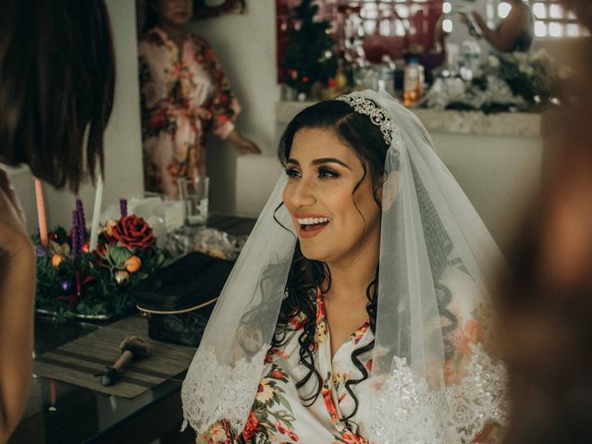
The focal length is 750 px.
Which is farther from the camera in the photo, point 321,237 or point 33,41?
point 321,237

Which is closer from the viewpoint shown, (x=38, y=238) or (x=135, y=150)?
(x=38, y=238)

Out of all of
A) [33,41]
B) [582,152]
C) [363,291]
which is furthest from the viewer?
[363,291]

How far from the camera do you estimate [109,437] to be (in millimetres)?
1404

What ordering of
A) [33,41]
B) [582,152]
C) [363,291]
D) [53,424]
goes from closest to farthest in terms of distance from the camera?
[582,152], [33,41], [53,424], [363,291]

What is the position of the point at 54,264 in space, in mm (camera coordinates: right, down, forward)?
(-647, 113, 2012)

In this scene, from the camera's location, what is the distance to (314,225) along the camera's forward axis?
65.8 inches

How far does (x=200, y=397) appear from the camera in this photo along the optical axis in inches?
63.4

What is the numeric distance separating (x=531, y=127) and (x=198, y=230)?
198cm

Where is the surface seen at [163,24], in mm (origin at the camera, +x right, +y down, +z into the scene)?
(-752, -1118, 4258)

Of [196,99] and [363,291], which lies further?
[196,99]

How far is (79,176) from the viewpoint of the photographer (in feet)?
3.34

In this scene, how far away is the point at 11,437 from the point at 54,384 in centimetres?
22

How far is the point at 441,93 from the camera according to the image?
4133 mm

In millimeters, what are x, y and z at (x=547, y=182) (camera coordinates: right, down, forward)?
(119, -19, 357)

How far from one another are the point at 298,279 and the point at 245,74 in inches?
129

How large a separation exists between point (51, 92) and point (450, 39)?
443cm

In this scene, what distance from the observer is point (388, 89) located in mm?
4379

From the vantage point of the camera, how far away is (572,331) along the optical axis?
361mm

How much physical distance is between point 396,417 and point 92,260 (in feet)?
3.24

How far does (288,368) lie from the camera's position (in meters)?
1.64

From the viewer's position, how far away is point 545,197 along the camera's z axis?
1.14 ft

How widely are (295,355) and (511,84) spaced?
2.80 meters
